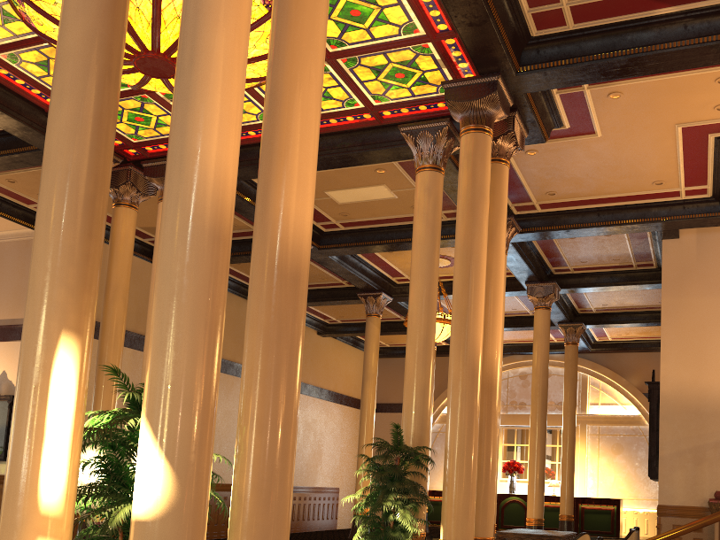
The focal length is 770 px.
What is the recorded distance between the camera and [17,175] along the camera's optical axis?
13242mm

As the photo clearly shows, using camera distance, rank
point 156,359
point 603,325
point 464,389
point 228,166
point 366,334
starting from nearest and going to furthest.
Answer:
point 156,359 < point 228,166 < point 464,389 < point 366,334 < point 603,325

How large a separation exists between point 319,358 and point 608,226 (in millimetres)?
12259

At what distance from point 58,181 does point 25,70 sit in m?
6.44

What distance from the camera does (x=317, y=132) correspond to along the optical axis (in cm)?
490

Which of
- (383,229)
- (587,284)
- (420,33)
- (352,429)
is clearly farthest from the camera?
(352,429)

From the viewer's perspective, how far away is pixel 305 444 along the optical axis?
22242 mm

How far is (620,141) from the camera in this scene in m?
10.6

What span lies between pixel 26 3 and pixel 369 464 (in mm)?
5778

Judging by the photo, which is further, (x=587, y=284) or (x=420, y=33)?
(x=587, y=284)

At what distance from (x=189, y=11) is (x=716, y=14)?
5.79 m

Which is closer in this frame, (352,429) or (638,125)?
(638,125)

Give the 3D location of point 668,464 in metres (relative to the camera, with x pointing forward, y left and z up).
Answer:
(12.26, -5.18, -3.19)

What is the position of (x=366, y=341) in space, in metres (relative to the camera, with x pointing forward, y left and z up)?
(17.83, -0.17, -1.65)

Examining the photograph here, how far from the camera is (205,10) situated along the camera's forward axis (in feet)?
13.5

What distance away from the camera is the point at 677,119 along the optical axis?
9.98 meters

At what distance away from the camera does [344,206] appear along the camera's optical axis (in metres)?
13.7

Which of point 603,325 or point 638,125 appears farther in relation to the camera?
point 603,325

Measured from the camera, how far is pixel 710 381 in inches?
488

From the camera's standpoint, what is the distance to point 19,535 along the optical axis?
373cm

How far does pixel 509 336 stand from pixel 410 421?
15234 millimetres

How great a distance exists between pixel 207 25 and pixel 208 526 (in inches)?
616

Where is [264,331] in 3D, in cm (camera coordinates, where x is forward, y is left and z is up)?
(444, 54, -35)
